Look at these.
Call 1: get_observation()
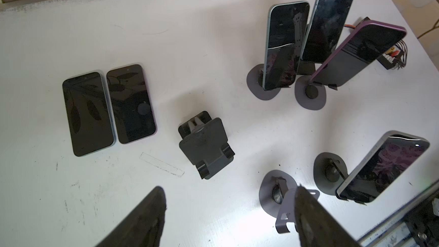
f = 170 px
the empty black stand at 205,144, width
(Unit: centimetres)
6.8
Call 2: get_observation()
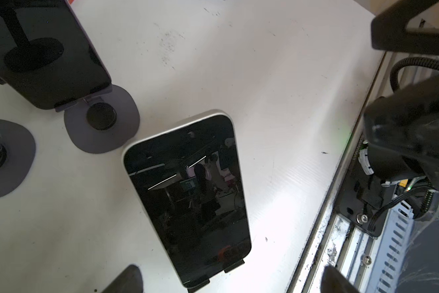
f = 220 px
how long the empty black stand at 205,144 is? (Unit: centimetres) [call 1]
10.9
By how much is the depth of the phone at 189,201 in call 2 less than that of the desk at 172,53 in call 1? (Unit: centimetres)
23.4
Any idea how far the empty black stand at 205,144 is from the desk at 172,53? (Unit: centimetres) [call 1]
23.1
